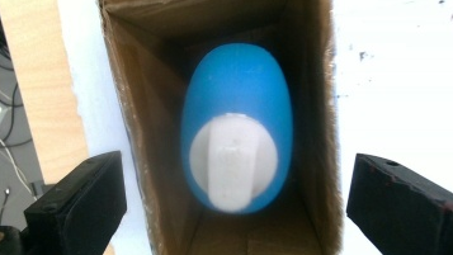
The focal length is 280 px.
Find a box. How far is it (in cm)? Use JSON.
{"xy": [152, 52], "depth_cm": 17.3}
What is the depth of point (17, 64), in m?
0.335
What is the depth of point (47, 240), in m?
0.064
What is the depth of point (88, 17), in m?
0.294
